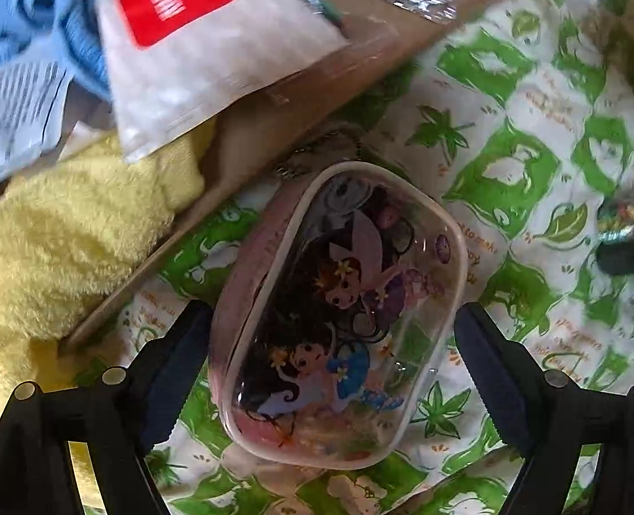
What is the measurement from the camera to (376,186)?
102 millimetres

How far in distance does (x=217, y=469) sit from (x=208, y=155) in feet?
0.375

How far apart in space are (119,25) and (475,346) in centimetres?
14.1

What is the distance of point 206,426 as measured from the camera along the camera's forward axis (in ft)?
0.366

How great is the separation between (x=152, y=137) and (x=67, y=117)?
0.038 m

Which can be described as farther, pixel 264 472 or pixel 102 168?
pixel 264 472

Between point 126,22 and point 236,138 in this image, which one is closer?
point 126,22

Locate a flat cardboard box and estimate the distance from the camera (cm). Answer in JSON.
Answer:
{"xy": [382, 39], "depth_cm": 10.9}

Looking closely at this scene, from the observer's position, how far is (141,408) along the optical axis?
65 millimetres

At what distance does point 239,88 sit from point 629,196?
0.507 ft

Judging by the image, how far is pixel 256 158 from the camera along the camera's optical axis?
0.109m

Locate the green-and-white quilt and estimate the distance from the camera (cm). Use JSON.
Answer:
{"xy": [537, 166], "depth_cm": 11.2}

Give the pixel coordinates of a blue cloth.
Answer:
[21, 13]

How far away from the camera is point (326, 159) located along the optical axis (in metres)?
0.117

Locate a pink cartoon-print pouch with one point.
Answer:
(339, 308)

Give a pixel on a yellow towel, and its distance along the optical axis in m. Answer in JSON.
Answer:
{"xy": [72, 240], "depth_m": 0.077}

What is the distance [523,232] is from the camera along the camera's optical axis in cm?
11.2

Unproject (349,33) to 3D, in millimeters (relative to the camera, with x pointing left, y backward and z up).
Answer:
(-11, -109, 82)

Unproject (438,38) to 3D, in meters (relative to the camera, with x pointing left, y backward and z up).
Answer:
(-0.047, -0.110, 0.084)

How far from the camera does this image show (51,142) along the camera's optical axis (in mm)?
77

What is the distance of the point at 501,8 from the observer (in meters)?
0.114

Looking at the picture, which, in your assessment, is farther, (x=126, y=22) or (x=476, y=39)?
(x=476, y=39)
